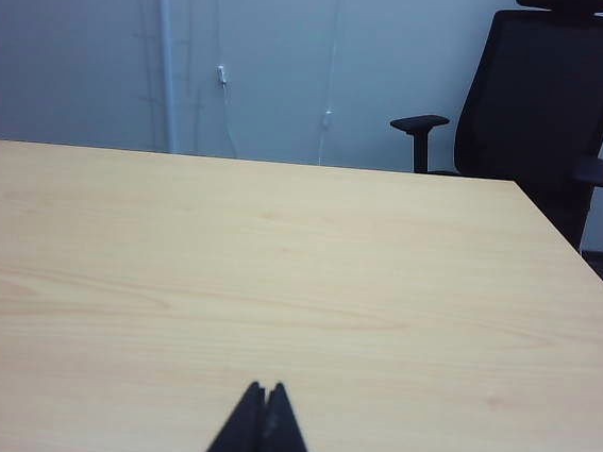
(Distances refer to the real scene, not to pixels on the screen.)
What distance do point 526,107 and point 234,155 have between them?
1.063 meters

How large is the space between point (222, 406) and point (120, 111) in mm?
1791

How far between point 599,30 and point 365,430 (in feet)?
4.719

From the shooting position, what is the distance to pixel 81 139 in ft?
6.386

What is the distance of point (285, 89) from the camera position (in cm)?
178.9

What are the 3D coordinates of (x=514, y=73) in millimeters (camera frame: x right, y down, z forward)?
(662, -473, 1485)

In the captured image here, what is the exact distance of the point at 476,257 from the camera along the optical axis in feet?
1.624

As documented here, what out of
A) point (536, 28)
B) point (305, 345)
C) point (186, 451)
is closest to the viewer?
point (186, 451)

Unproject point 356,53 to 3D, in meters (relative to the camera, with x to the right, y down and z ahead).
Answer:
(0.197, -0.614, 1.709)

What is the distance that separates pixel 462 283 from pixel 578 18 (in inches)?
50.63

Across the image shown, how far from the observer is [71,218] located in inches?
20.74

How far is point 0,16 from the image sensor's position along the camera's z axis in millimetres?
1758

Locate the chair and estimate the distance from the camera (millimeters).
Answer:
(548, 101), 1403 millimeters

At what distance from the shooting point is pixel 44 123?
75.83 inches

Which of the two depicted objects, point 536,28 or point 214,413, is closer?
point 214,413

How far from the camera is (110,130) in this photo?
1922mm

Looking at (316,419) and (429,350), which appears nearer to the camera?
(316,419)

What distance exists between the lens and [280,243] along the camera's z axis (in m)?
0.502
